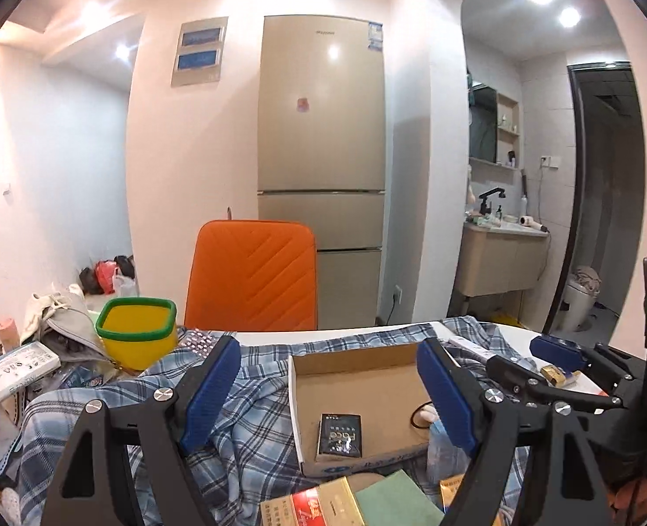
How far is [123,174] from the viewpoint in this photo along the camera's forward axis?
8.383ft

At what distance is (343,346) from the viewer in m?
0.465

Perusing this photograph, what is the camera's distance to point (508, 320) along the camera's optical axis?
6.121 feet

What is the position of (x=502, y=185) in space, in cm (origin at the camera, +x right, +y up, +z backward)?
(136.8, 60.4, -167.8)

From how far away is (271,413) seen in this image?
313 millimetres

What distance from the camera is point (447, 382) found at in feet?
0.234

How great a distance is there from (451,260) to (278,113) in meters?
1.091

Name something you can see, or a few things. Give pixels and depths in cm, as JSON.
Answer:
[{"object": "blue plaid shirt", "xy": [257, 430], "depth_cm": 28.3}, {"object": "shallow cardboard box", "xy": [354, 362], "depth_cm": 39.4}, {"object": "orange chair", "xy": [250, 277], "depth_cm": 67.4}]

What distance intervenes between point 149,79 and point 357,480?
200.2cm

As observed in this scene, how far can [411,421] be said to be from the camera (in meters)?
0.294

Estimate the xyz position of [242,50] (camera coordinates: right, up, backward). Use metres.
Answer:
(-0.488, 1.266, -1.184)

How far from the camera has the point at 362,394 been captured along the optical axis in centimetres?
34.7

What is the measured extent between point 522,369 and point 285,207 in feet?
3.253

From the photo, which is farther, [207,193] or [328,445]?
[207,193]

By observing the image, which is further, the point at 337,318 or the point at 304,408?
the point at 337,318

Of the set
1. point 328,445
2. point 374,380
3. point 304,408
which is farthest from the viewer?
point 374,380

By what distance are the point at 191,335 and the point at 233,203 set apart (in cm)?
121.4

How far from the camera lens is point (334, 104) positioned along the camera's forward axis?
3.079 feet
